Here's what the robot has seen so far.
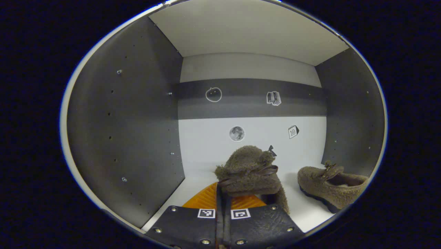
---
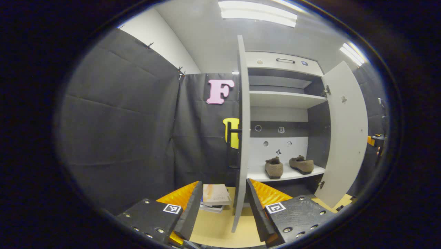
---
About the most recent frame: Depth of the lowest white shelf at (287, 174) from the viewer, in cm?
45.7
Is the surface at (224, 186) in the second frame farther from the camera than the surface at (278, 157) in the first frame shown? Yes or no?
Yes
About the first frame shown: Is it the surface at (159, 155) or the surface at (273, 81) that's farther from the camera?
surface at (273, 81)
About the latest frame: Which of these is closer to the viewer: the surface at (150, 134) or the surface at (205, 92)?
surface at (150, 134)
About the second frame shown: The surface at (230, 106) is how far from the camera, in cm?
110.5
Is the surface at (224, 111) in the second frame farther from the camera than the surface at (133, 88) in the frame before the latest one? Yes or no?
Yes
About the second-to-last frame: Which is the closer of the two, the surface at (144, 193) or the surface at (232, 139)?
surface at (144, 193)
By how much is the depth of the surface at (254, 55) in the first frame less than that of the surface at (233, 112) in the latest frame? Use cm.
78.3
